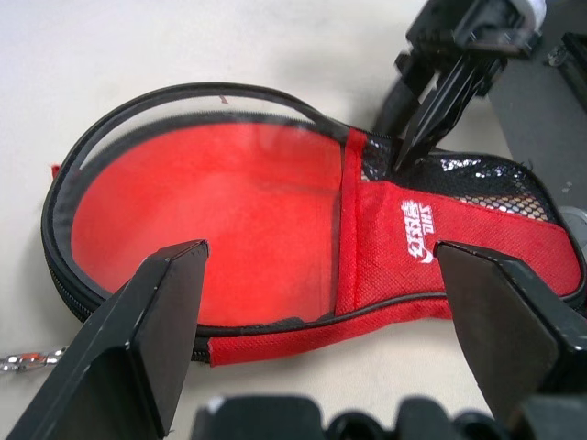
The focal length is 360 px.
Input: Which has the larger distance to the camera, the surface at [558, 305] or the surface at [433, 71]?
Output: the surface at [433, 71]
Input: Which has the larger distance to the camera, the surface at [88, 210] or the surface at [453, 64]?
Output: the surface at [453, 64]
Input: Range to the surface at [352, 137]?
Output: 0.224 meters
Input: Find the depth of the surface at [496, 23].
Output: 0.190 meters
